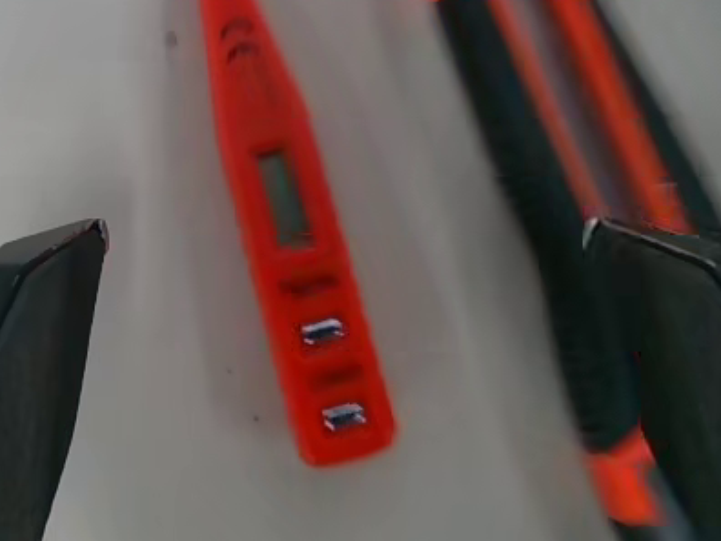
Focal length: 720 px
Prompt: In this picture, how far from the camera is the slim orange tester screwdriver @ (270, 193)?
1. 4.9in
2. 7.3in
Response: 1

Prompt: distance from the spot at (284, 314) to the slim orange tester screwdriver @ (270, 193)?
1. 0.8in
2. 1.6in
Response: 1

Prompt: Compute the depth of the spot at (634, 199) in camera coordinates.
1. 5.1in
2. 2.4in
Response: 1

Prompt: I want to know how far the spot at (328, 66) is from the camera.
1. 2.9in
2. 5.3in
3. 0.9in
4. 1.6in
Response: 2

